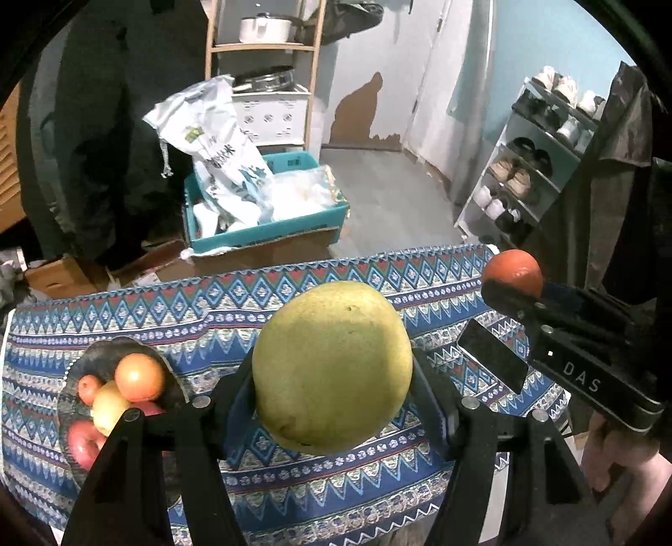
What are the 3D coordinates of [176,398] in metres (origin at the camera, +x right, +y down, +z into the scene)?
(-0.195, 0.142, 0.252)

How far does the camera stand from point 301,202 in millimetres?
552

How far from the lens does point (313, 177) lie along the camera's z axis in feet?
1.657

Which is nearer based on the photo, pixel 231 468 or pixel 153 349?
pixel 231 468

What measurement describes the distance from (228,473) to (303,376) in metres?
0.242

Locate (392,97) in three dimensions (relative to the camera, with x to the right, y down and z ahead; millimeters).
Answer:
(387, -1228, 1347)

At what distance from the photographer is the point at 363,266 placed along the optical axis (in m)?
0.420

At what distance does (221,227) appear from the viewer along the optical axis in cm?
53.5

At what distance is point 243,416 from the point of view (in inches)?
3.07

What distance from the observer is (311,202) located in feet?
1.835

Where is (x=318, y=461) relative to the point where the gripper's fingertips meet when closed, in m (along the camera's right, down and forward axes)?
(-0.018, 0.172, 0.116)

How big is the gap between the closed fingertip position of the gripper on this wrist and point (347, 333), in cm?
4.6

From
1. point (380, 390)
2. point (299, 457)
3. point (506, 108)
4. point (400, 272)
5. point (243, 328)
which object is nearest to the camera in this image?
point (380, 390)

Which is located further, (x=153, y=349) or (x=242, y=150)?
(x=242, y=150)

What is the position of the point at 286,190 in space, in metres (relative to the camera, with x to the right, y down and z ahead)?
(-0.105, -0.203, 0.536)

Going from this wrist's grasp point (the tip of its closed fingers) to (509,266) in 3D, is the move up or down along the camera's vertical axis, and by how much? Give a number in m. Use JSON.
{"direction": "up", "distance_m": 0.046}

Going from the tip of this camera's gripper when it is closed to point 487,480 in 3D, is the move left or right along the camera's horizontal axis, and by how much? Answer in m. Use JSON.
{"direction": "right", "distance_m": 0.038}

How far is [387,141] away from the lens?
164.6 centimetres

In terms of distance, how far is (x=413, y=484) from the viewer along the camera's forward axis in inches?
9.12

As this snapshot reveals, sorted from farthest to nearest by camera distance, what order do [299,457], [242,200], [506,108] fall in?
1. [506,108]
2. [242,200]
3. [299,457]

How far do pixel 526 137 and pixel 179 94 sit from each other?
4.154 feet

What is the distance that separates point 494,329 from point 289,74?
871mm

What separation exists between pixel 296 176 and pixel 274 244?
154 millimetres

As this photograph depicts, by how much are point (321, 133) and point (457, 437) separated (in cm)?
118.6

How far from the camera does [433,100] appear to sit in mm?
1311

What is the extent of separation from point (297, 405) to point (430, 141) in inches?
74.35

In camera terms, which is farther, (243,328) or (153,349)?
(243,328)
